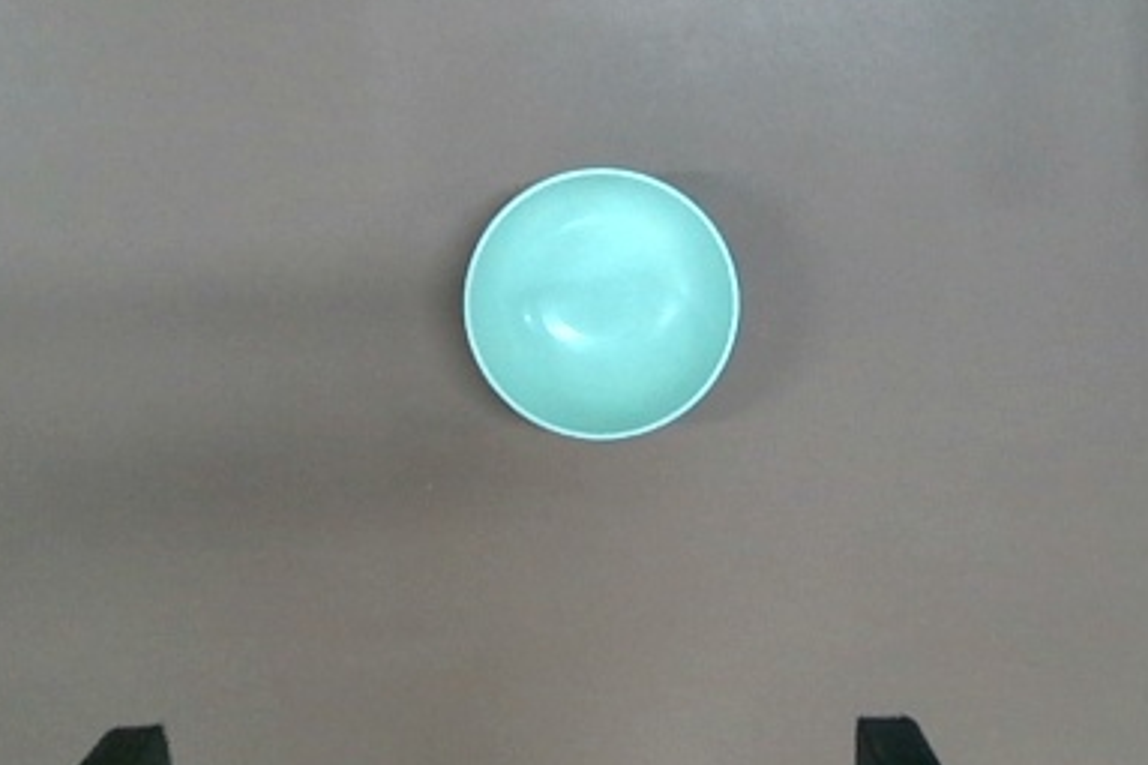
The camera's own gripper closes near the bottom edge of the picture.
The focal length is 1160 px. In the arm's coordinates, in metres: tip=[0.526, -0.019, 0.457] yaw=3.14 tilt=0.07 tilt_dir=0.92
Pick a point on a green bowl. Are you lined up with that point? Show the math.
Green bowl: at (600, 283)
Where the gripper would land: (596, 290)
Error right in the image ≈ 0.002 m
Error up in the image ≈ 0.003 m
Image right, in the arm's axes = (cos(yaw), sin(yaw)) = (cos(3.14), sin(3.14)) = (-1.000, 0.002)
Image up, in the arm's axes = (-sin(yaw), cos(yaw)) = (-0.002, -1.000)
Move = error right × image right + error up × image up = 0.002 × (-1.000, 0.002) + 0.003 × (-0.002, -1.000) = (-0.002, -0.003) m
New position = tip + move = (0.526, -0.019) + (-0.002, -0.003) = (0.524, -0.022) m
Distance to move = √((-0.002)² + (-0.003)²) = 0.004 m
Lined up (within 0.02 m)? 0.004 < 0.02, so yes
